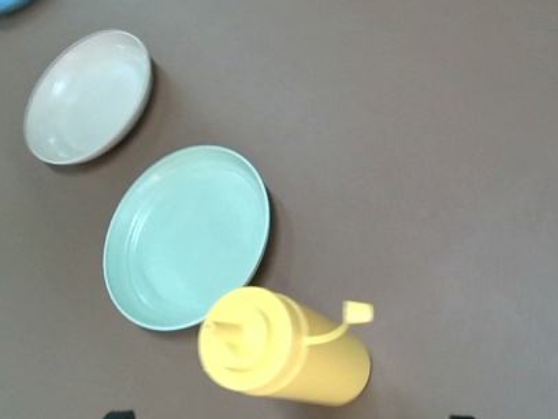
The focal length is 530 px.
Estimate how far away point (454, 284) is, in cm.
43.8
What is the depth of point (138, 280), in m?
0.554
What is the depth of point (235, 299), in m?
0.313
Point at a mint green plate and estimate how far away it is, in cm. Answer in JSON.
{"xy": [188, 236], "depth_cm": 55.3}
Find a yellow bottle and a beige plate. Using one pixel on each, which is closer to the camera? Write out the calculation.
Yellow bottle: at (282, 347), depth ≈ 30.4 cm
Beige plate: at (88, 96), depth ≈ 69.7 cm
Compare the depths: 30.4 < 69.7
Closer: yellow bottle
